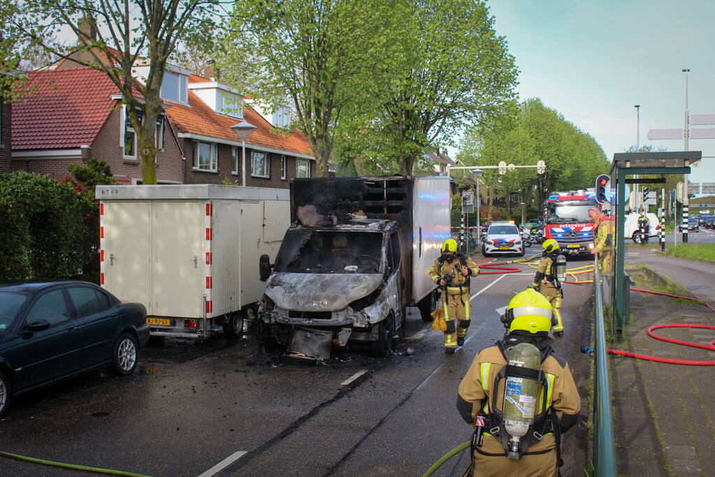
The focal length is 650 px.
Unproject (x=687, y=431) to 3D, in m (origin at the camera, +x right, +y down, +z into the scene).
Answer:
(2.98, 1.74, 5.89)

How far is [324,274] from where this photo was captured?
1014 cm

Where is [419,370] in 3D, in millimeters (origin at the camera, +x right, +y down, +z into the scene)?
(859, 1844, 9102)

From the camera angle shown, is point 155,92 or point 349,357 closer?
point 349,357

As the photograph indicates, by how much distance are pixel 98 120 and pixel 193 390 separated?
65.4 ft

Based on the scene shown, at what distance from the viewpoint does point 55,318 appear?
25.2 ft

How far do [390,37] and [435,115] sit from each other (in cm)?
1011

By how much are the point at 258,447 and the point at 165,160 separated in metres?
24.4

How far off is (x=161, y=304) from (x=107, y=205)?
195cm

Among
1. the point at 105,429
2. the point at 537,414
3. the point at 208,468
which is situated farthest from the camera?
the point at 105,429

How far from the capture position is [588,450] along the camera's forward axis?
18.5 feet

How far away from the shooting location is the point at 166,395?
25.6 feet

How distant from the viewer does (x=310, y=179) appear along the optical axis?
11297 millimetres

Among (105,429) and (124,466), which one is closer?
(124,466)

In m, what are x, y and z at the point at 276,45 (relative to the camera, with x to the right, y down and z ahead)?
(-2.63, -6.26, 21.14)

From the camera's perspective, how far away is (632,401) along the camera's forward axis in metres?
6.88

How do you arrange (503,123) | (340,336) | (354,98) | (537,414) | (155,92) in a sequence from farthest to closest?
(503,123), (354,98), (155,92), (340,336), (537,414)

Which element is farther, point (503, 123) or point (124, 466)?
point (503, 123)

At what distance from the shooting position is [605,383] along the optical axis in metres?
3.89

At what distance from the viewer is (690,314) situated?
12375 mm

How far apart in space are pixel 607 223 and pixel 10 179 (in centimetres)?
1145

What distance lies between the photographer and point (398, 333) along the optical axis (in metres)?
11.3

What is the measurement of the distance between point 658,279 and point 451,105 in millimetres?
15865
